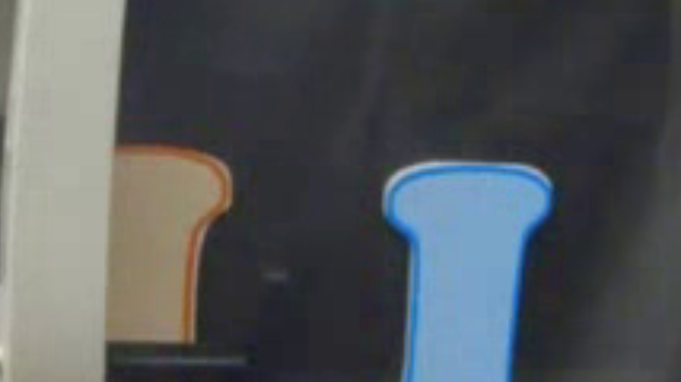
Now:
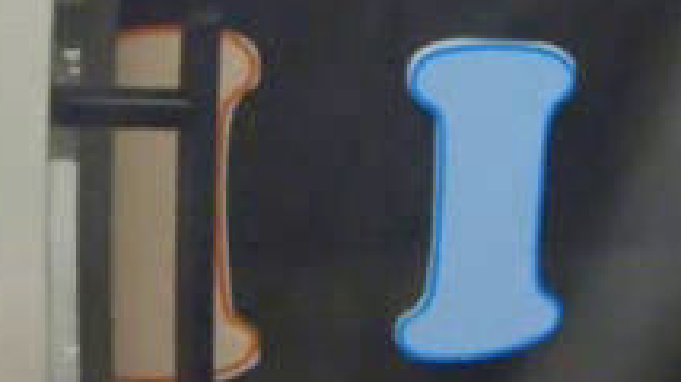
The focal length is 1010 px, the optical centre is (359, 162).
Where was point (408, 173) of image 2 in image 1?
[382, 297]
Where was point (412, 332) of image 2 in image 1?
out of view
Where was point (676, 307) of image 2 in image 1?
out of view
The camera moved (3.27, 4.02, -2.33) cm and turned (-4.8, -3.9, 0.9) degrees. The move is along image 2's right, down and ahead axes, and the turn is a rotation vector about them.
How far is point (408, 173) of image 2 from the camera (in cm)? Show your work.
Match in image 1: (382, 297)
Lens distortion: too large to triangulate
Estimated depth ≈ 82.3 cm
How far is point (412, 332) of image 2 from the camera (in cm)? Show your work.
Match in image 1: out of view, so can't triangulate
Estimated depth ≈ 84.2 cm
